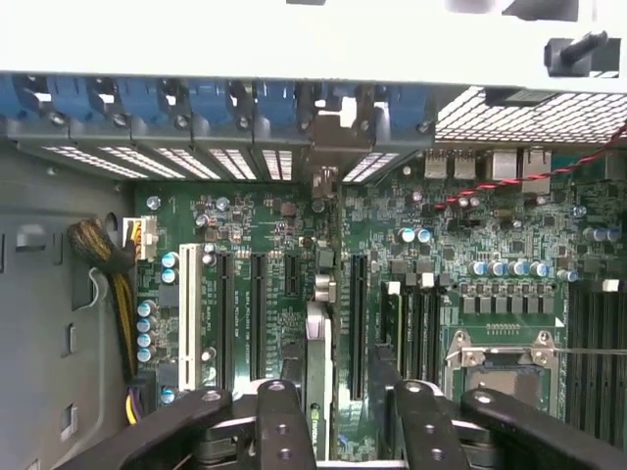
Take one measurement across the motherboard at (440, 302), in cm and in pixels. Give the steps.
Real size ~ 28.6 cm
Opposite edges: (137, 327), (611, 289)
Size in pixels = sqrt((611 - 137)**2 + (327 - 289)**2) = 476 px
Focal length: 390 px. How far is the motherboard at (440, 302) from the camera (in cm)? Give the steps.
Distance from the camera = focal length * real size / size in pixels = 390 * 28.6 / 476 = 23.4 cm
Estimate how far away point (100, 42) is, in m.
0.085
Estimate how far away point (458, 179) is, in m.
0.238
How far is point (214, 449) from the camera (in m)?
0.094
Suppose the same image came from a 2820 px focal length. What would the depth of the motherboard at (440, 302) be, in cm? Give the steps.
Distance from the camera = focal length * real size / size in pixels = 2820 * 28.6 / 476 = 169.4 cm
